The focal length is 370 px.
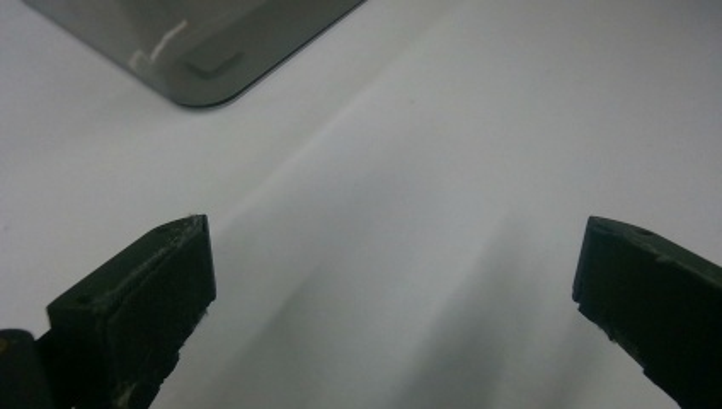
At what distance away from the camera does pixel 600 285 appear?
75 millimetres

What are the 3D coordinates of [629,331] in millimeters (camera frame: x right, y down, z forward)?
(52, 24, 71)

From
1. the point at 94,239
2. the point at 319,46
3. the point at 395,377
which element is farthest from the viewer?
the point at 319,46

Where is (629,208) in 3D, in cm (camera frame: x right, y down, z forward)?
(10.4, 0.1, 14.3)

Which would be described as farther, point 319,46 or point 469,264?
point 319,46

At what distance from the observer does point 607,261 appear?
0.07 meters

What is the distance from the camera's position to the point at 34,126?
0.518 feet

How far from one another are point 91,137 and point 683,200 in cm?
24.4

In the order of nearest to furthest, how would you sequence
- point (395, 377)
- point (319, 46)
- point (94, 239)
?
point (395, 377), point (94, 239), point (319, 46)

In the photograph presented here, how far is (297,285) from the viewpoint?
0.12 meters

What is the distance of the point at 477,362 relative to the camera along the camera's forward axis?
11.4 cm

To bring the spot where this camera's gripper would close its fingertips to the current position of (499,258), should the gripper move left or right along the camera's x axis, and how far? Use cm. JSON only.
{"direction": "right", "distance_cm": 4.0}

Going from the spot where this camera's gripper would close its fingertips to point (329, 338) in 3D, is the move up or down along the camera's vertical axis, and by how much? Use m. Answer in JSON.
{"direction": "down", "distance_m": 0.035}

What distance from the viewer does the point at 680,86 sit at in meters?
0.18

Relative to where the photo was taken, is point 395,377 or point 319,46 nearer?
point 395,377

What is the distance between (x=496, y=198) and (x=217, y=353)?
0.11m

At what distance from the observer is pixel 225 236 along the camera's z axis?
134 mm

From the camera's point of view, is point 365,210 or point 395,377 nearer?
point 395,377

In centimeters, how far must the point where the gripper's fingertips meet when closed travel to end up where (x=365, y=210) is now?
2.8

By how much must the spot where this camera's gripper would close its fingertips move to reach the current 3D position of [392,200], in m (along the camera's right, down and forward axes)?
(0.002, -0.009, 0.029)

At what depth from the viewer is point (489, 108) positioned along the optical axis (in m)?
0.17

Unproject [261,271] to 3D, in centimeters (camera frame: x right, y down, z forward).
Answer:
(-3.4, 2.3, 12.8)

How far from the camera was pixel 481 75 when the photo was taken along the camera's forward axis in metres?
0.18

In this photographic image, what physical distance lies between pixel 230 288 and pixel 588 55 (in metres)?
0.20

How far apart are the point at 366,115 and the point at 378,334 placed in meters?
0.09

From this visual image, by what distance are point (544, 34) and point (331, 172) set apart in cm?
14.2

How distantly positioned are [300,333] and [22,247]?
0.345ft
